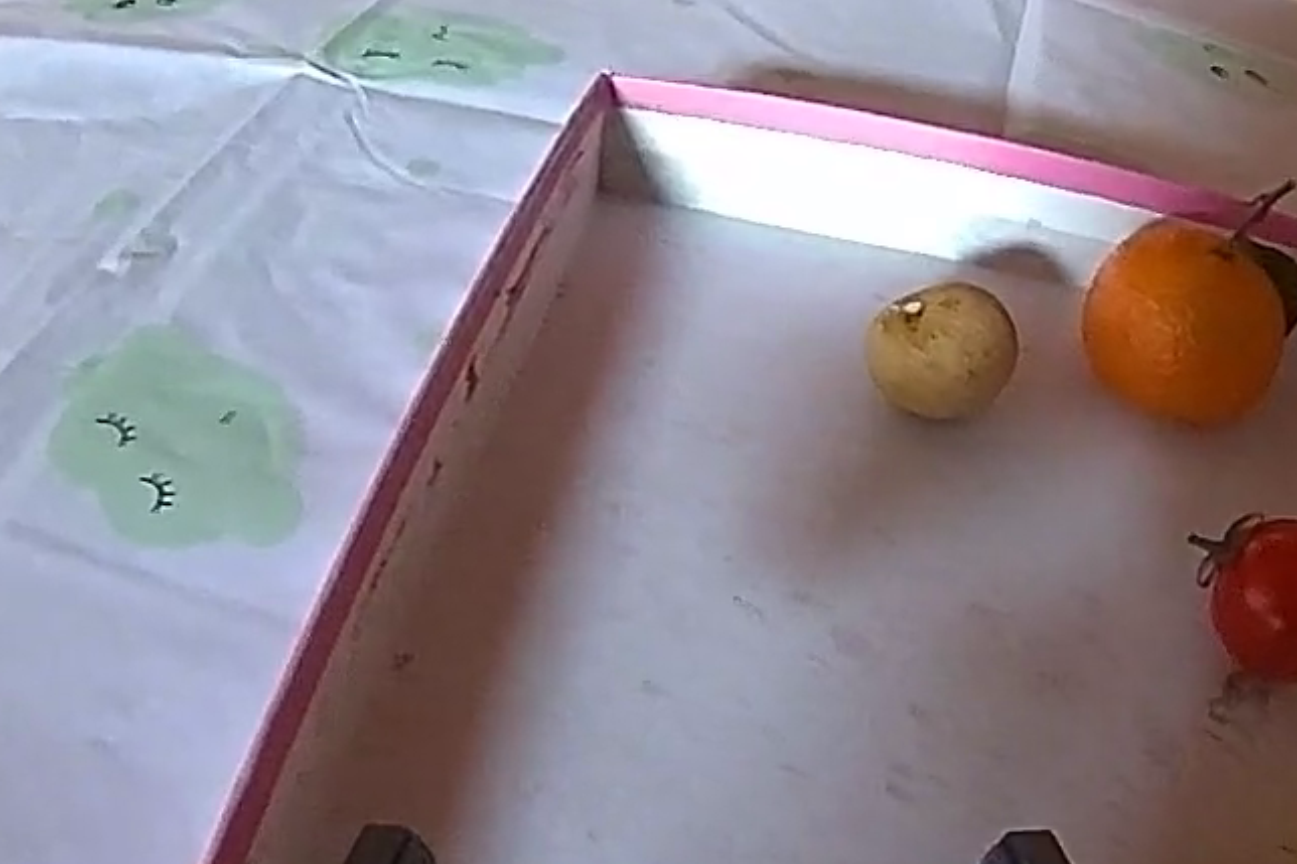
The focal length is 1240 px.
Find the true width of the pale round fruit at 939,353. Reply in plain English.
Edge to edge, the pale round fruit at 939,353 spans 28 mm.

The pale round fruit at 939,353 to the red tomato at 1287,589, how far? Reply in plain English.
From the pale round fruit at 939,353 to the red tomato at 1287,589 it is 75 mm.

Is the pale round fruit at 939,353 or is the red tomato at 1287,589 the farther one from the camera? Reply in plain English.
From the camera's viewpoint, the farther of the pale round fruit at 939,353 and the red tomato at 1287,589 is the pale round fruit.

